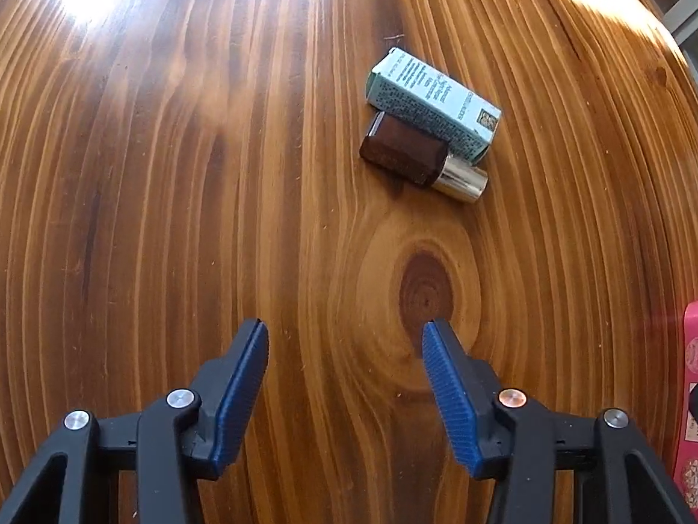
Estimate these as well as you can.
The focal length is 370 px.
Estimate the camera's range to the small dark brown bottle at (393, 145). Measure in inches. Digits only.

6.1

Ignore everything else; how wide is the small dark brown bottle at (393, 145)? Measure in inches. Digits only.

0.9

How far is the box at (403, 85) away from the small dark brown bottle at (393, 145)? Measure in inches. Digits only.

1.2

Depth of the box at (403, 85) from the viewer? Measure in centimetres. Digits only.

15.9

